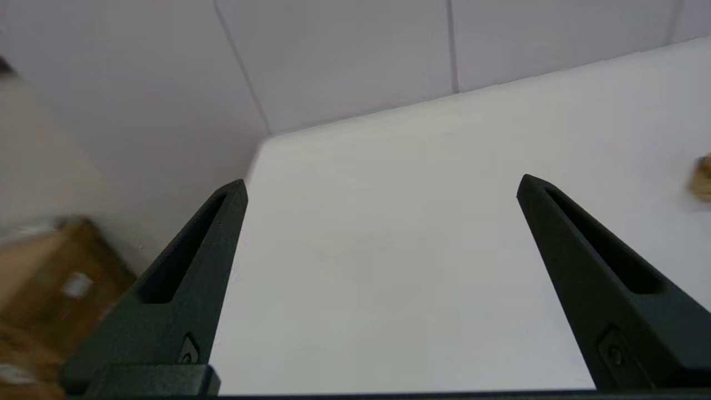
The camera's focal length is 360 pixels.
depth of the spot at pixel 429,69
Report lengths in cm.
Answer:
About 69.7cm.
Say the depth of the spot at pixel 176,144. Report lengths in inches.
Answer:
About 31.4in.
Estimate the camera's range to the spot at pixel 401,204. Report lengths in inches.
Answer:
About 19.9in.
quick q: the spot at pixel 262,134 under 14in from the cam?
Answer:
No
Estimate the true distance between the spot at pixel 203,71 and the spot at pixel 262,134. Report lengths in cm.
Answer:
It's about 16.5cm.
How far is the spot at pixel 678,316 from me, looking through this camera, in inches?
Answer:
The spot at pixel 678,316 sits about 2.7in away.
